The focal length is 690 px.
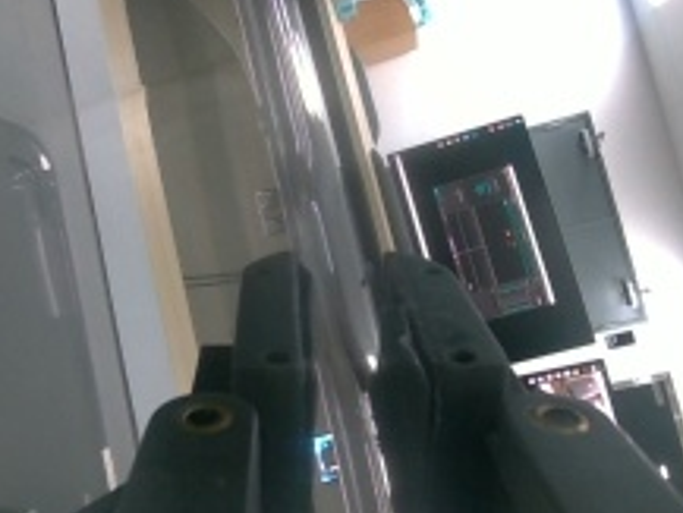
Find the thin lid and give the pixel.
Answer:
(310,206)

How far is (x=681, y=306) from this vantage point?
12.835ft

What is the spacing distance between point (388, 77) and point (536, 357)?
2781mm

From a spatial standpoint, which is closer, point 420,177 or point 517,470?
point 517,470

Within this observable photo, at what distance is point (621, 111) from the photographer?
3.98 meters

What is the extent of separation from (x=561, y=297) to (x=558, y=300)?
0.42 inches

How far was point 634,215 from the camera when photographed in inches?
155.38

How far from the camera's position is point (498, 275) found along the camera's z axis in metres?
1.74

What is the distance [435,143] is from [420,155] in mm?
51

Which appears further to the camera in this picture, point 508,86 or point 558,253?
point 508,86

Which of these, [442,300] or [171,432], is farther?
[442,300]

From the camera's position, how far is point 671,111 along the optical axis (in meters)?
3.93

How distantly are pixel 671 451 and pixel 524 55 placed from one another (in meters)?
2.35

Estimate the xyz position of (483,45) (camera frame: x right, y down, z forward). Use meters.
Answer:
(0.811, -1.224, 4.067)

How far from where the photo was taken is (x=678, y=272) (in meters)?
3.92

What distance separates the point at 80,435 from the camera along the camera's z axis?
265 mm

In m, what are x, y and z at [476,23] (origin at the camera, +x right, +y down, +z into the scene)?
(0.778, -1.358, 4.083)

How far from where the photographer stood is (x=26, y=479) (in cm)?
22.6
